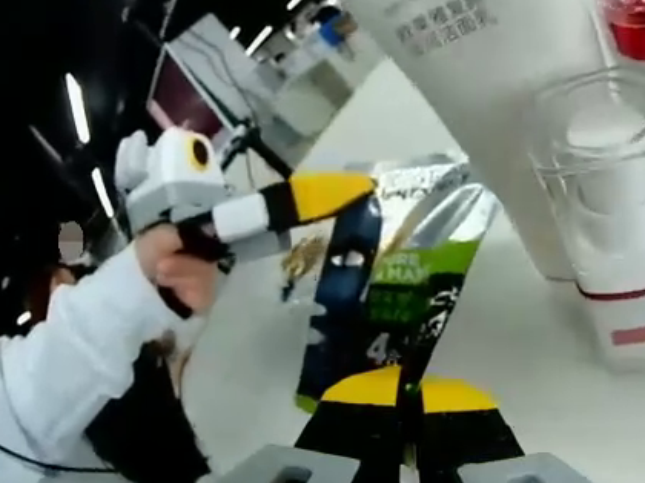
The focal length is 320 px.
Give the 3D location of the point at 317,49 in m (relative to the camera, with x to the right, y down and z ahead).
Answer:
(-0.149, -1.791, 2.712)

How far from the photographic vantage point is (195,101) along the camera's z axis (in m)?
0.588

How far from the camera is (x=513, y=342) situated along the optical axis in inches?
5.31

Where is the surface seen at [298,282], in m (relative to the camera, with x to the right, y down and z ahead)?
(-0.025, 0.043, 0.337)

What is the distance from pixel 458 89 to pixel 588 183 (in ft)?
0.131

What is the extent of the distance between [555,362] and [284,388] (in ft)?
0.679

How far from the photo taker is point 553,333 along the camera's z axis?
4.73 inches

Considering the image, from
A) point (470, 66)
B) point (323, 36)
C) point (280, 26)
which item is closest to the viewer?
point (470, 66)

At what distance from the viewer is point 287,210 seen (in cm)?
19.1

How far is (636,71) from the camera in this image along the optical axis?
33 millimetres

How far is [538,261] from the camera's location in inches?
4.15

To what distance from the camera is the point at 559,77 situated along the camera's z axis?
0.156 feet

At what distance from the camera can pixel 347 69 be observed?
2.572 meters

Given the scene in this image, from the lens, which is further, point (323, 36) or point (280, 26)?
point (280, 26)

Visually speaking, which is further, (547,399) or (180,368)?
(180,368)

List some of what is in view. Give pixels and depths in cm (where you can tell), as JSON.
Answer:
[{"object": "tube", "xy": [467, 22], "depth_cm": 5.1}, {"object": "green sachet", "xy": [413, 285]}]

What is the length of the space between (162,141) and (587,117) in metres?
0.246

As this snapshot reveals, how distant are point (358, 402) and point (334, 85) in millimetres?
3586
